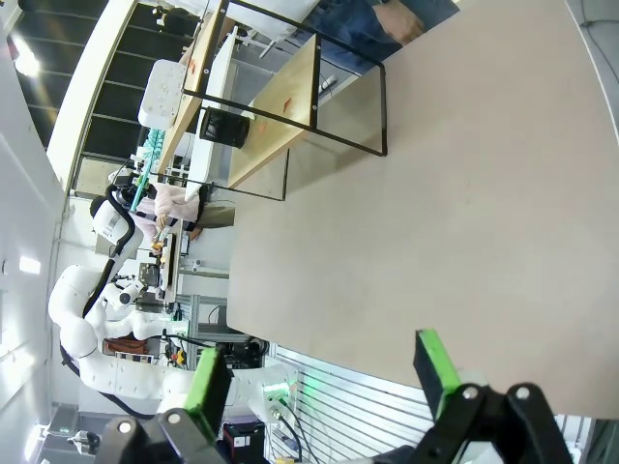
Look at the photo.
Question: What distance separates the point at (x=192, y=160) from the camera? Reply in plain English.
Answer: Roughly 7.7 feet.

Question: Say how far the point at (x=159, y=79) is from the point at (x=79, y=411). Reply in plain English.
Answer: roughly 21.0 feet

Question: how far is it the point at (x=230, y=82) to the point at (x=490, y=292)
Reply in plain English.
Answer: Around 6.6 feet, point to point.

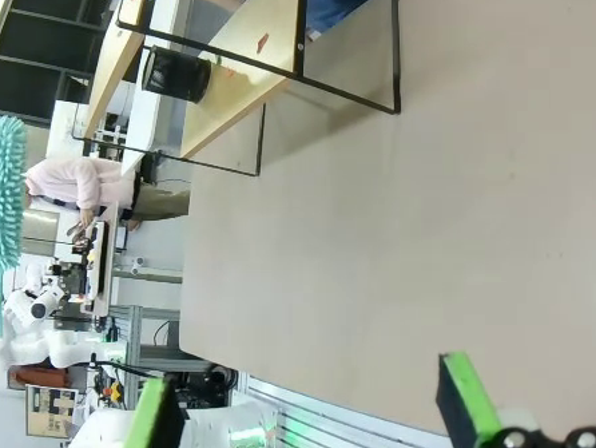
Question: What distance separates the shelf seen at (x=225, y=72) from the camera? Reply in plain English.
Answer: Roughly 2.3 feet.

Question: Say how far the point at (x=78, y=35) is from the shelf seen at (x=225, y=72). Reply in plain English.
Answer: roughly 19.3 feet

Question: how far is it the point at (x=472, y=84) to the point at (x=501, y=246)
Reply in plain English.
Answer: Around 0.6 feet, point to point.

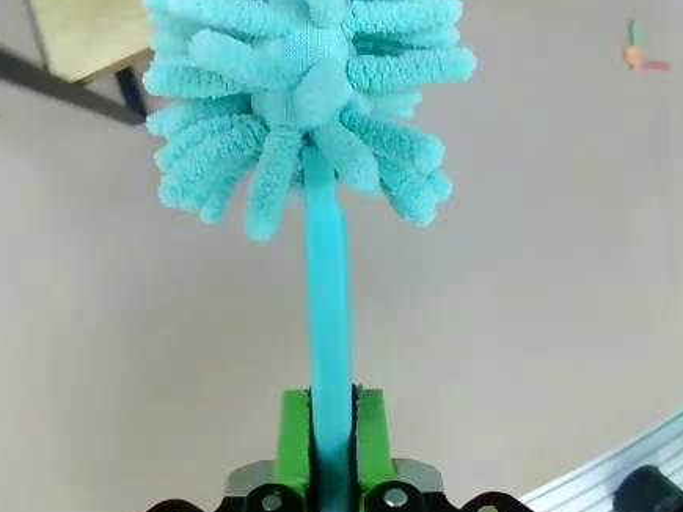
Question: What distance separates the point at (x=635, y=393) from the camera? Reply in plain English.
Answer: Roughly 1.4 feet.

Question: Say how far the point at (x=435, y=460) is from the scrap seen at (x=638, y=55). Reply in plain English.
Answer: roughly 1.2 feet

Question: how far is it the point at (x=584, y=16) to the point at (x=377, y=351)
Reply in plain English.
Answer: Around 1.0 feet, point to point.

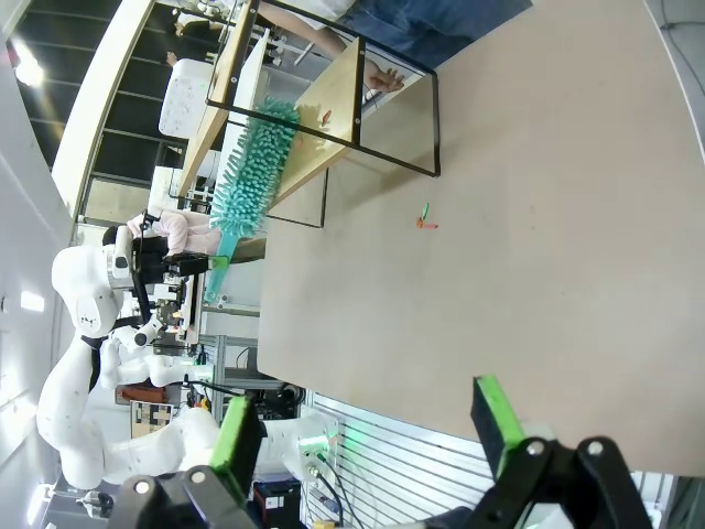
Question: What distance separates the scrap seen at (x=426, y=218) from the camera? Reply in plain English.
Answer: Roughly 2.0 feet.

Question: Say how far the table seen at (x=529, y=244) is from the duster seen at (x=248, y=177). Reply in plain English.
Answer: roughly 1.7 feet

Question: how far is it the shelf seen at (x=322, y=110) to the scrap seen at (x=426, y=218)
Reply in plain English.
Answer: Around 0.8 feet, point to point.

